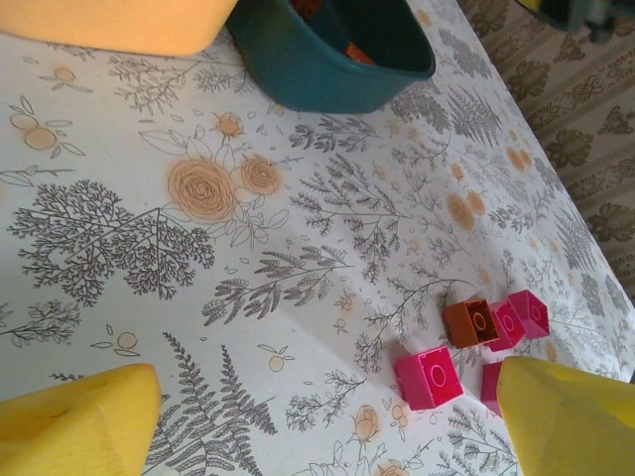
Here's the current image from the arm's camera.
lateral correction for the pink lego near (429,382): right
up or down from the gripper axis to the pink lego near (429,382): down
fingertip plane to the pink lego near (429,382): 10 centimetres
